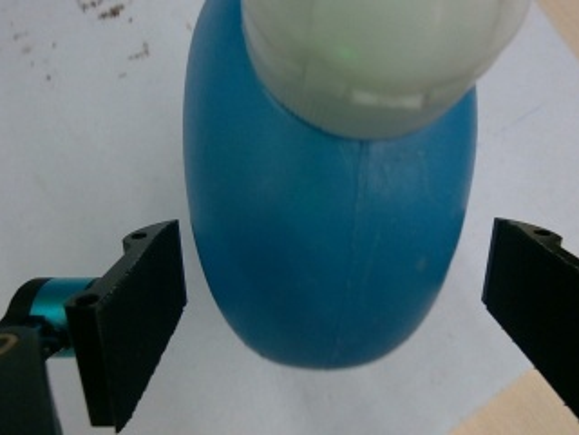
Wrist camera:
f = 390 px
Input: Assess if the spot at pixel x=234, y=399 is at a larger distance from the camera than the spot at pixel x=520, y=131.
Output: No
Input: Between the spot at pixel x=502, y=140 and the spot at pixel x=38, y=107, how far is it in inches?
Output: Approximately 11.1 inches
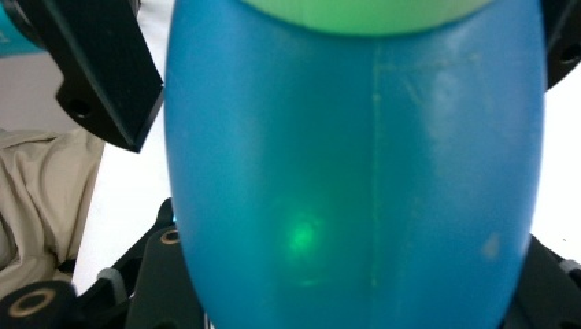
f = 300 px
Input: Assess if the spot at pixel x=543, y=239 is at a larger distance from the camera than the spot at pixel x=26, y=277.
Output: No
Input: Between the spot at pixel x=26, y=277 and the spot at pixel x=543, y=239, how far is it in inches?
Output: Approximately 20.0 inches
